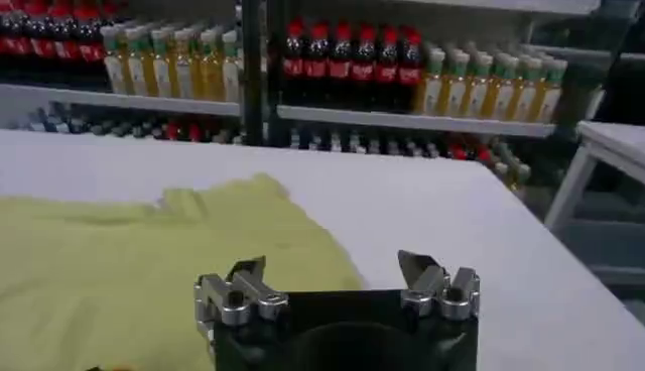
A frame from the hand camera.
1. Of the two, pixel 76,259 and pixel 316,73, which one is farther back?
pixel 316,73
2. Find the distance between pixel 269,57 and the camera. A rough figure will do.
94 cm
3. how much further is pixel 301,131 than pixel 89,211 from the cam
A rough figure will do.
89 cm
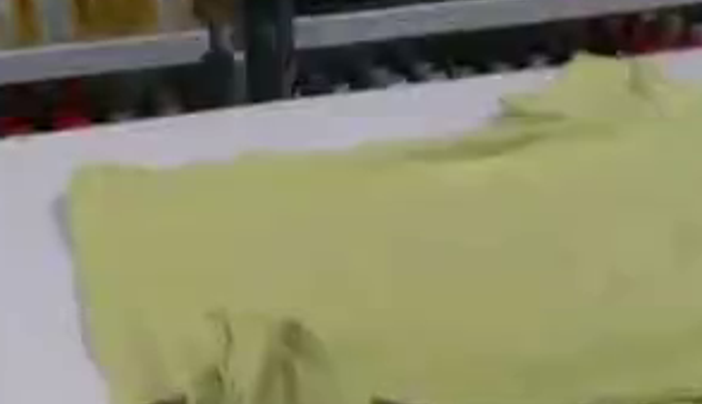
4. Of the two, pixel 173,252 and pixel 624,41, which one is farther back?
pixel 624,41
5. Find the distance between pixel 636,101 and the camera. A rough figure will do.
56 cm
6. how much further is pixel 103,147 than pixel 259,271 from the cam
A rough figure will do.
13 cm
